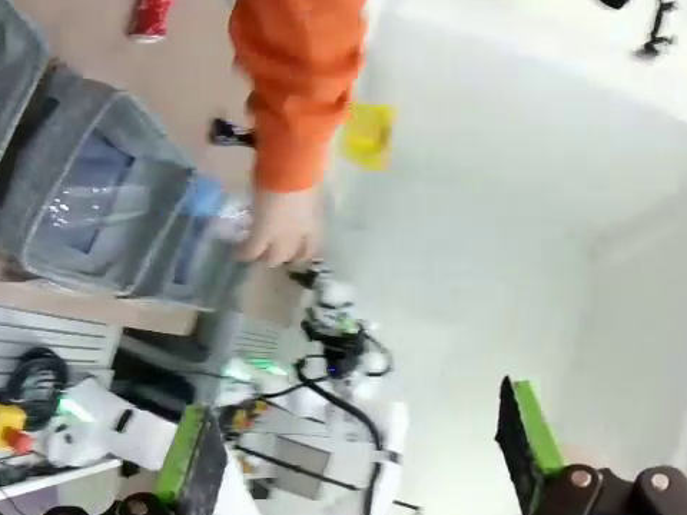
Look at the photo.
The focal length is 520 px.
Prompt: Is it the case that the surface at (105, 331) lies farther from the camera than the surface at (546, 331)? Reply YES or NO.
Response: NO

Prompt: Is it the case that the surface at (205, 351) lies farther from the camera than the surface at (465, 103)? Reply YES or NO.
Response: NO

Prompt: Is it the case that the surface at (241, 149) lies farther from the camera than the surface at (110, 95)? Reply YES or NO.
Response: YES

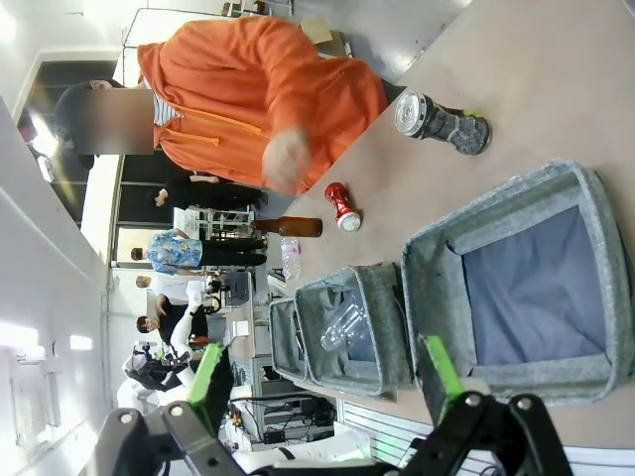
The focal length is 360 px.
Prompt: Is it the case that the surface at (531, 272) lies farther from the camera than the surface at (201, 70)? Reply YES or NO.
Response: NO

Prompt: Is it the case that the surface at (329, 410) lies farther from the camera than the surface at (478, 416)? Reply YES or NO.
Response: YES

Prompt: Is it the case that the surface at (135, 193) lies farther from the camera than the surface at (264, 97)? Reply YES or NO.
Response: YES

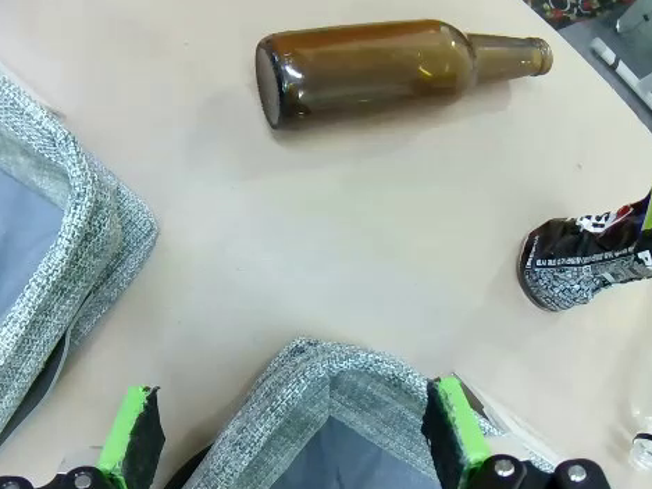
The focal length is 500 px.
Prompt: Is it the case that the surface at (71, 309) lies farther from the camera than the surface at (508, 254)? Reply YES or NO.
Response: NO

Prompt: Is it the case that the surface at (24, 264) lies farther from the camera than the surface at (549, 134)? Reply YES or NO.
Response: NO

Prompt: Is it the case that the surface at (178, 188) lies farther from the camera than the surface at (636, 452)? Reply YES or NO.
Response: NO

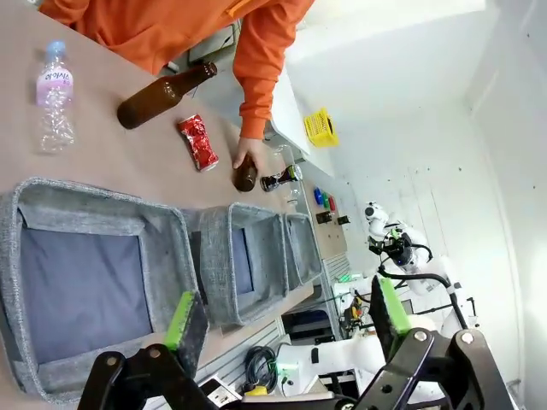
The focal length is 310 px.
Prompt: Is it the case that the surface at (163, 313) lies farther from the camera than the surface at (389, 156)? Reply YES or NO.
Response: NO

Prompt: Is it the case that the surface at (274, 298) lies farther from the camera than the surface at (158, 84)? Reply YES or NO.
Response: YES

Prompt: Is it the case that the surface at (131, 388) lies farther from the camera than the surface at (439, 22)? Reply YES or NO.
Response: NO

